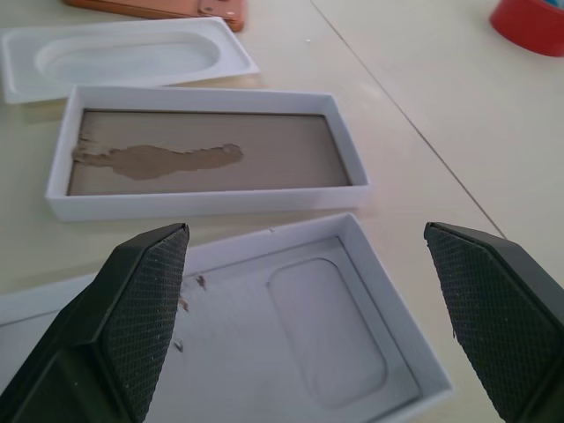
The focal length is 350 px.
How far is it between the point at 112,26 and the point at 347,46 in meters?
0.234

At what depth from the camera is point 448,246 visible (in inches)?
3.52

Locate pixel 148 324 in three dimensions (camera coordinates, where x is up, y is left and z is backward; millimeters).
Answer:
(-24, 27, -72)

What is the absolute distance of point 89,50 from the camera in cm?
28.5

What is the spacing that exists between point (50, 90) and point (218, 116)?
11.9 cm

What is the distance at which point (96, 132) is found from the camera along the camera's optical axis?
0.230 metres

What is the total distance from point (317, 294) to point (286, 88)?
0.633 ft

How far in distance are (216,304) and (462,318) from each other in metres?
0.124

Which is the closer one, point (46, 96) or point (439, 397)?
point (439, 397)

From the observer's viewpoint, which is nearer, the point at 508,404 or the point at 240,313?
the point at 508,404

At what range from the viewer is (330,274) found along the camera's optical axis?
202mm

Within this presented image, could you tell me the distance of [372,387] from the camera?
0.163 m

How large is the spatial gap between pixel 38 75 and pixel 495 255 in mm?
308

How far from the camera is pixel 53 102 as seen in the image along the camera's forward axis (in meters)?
0.243

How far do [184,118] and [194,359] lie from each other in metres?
0.169

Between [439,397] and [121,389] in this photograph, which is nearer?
[121,389]

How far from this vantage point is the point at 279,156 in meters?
0.248

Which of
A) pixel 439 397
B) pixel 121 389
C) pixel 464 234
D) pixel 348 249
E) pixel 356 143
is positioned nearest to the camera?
pixel 121 389

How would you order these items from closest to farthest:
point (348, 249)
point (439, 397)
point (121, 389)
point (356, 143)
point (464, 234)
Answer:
point (121, 389)
point (464, 234)
point (439, 397)
point (348, 249)
point (356, 143)

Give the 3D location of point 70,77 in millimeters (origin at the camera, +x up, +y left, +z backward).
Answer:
(102, 158, -262)

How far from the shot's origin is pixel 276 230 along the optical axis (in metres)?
0.194

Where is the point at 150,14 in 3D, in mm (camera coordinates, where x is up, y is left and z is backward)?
(188, 121, -328)

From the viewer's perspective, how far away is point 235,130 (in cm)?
25.5
